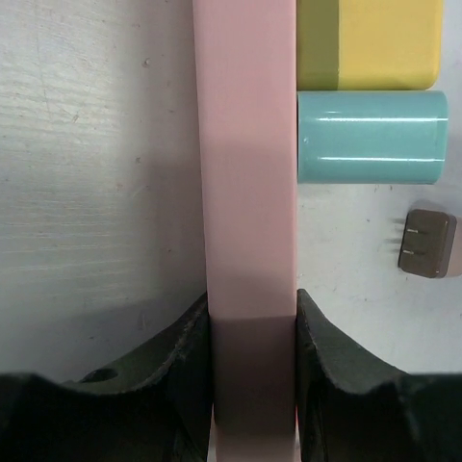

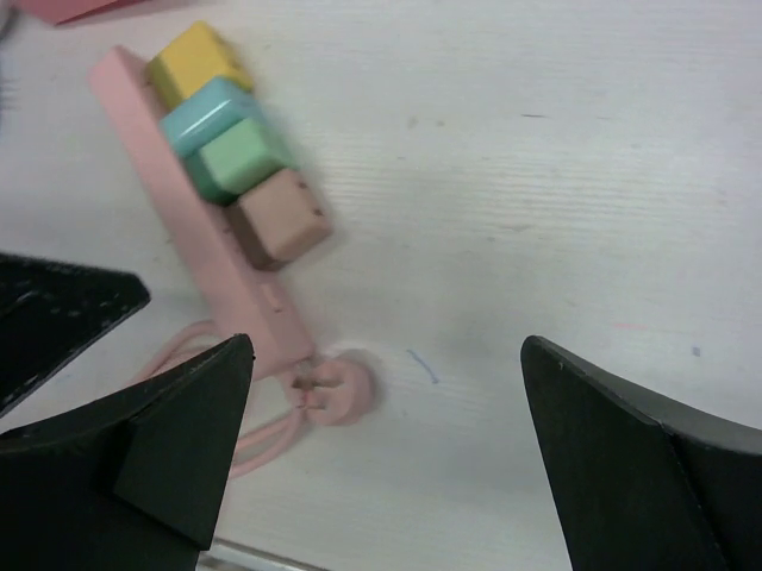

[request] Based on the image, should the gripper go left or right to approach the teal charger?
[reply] left
